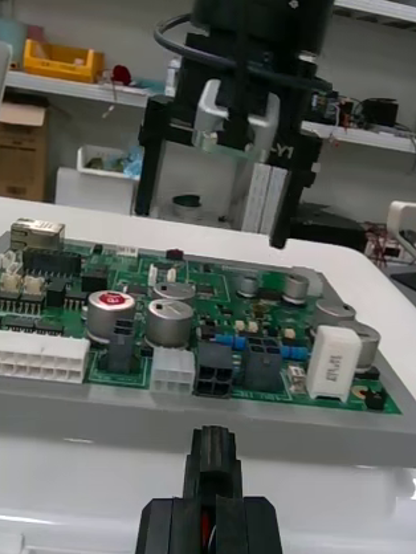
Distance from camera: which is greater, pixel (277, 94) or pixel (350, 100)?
Pixel (350, 100)
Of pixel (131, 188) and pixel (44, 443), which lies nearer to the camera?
Pixel (44, 443)
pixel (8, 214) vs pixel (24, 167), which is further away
Pixel (24, 167)
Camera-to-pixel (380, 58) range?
Approximately 9.4 feet
